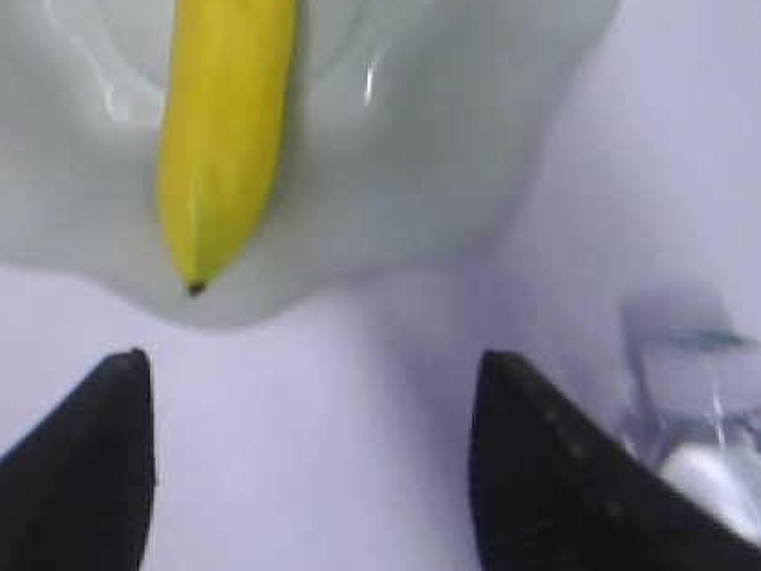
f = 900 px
State the distance between the gripper fingertips and the bottle at (697, 427).
[A] 6.6 in
[B] 2.4 in
[C] 4.0 in
[D] 1.5 in

A

